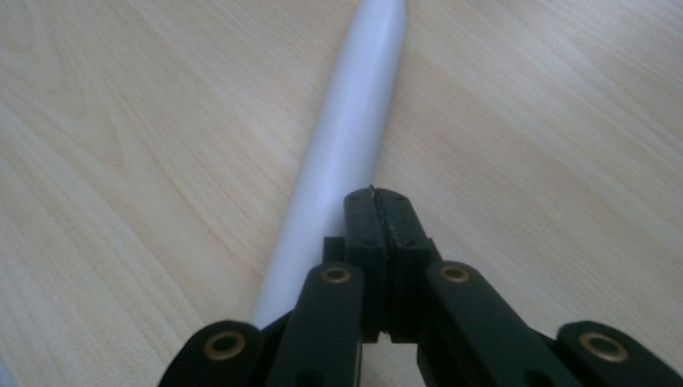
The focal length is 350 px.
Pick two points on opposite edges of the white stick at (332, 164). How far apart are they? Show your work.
True size ≈ 2.6 cm
Endpoints: (305, 155), (371, 177)
Size in pixels = √((371 - 305)² + (177 - 155)²) = 70 px
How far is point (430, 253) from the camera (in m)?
0.08
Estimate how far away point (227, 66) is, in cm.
15.6
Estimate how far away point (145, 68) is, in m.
0.15
